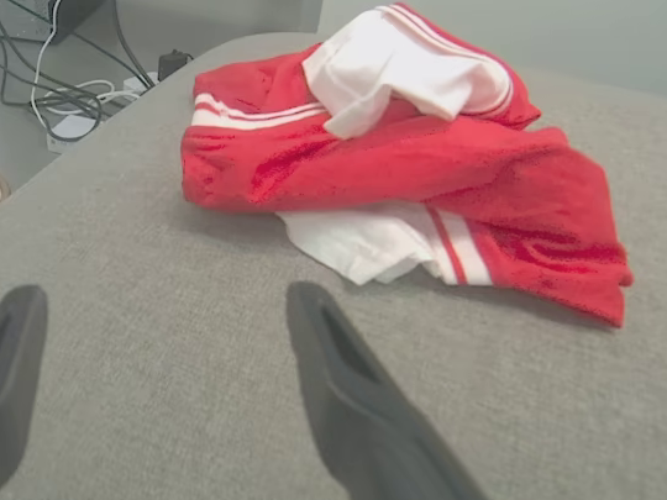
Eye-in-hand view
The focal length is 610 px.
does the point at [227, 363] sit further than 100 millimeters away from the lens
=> Yes.
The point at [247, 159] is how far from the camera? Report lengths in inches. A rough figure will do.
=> Approximately 10 inches.
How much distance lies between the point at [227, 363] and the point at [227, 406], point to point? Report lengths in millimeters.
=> Approximately 18 millimeters.
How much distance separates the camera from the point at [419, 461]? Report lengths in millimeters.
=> Approximately 74 millimeters.
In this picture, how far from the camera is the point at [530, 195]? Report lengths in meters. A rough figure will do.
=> Approximately 0.25 meters.
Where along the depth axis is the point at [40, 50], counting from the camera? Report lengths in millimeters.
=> Approximately 1268 millimeters.
